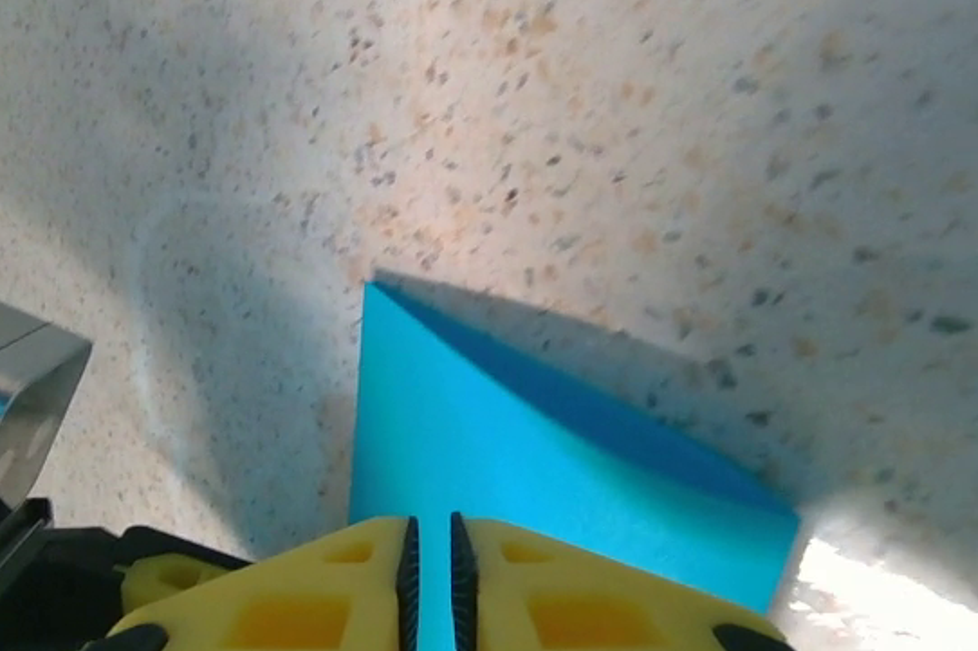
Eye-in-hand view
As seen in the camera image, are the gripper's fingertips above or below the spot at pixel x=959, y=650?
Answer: Above.
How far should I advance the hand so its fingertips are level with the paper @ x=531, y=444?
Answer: 34 millimeters.
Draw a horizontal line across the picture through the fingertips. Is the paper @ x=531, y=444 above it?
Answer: Yes.
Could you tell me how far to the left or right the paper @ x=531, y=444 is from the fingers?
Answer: Right by 18 millimeters.
